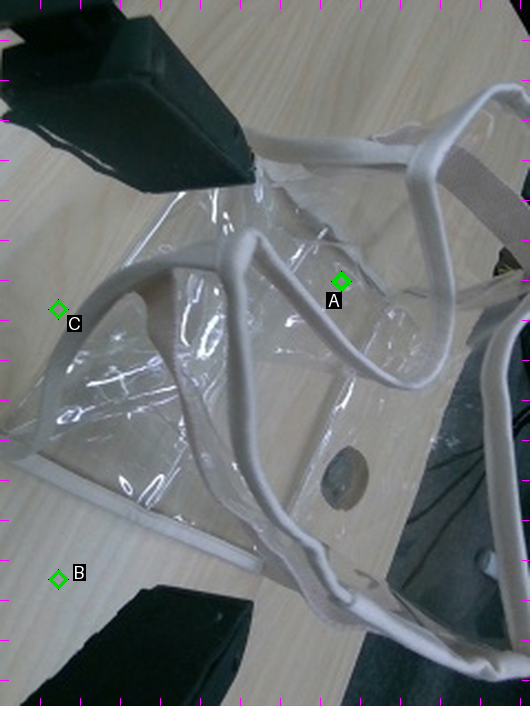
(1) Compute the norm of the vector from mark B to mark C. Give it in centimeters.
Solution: 15.1 cm
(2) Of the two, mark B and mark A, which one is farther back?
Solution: mark A
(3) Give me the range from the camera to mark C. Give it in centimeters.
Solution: 26.9 cm
